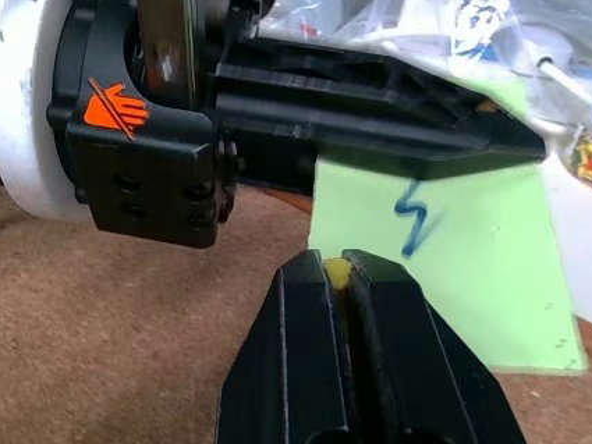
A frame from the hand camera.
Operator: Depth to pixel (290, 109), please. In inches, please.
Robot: Close to 5.2 inches.
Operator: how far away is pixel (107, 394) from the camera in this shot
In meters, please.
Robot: Roughly 0.187 meters.
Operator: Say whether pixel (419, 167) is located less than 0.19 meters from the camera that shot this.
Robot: yes
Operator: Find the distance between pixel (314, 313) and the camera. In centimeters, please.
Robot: 7.5 centimeters or so.
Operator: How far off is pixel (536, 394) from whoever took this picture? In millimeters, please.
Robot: Its depth is about 222 millimeters.
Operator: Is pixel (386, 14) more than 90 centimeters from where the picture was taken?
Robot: no
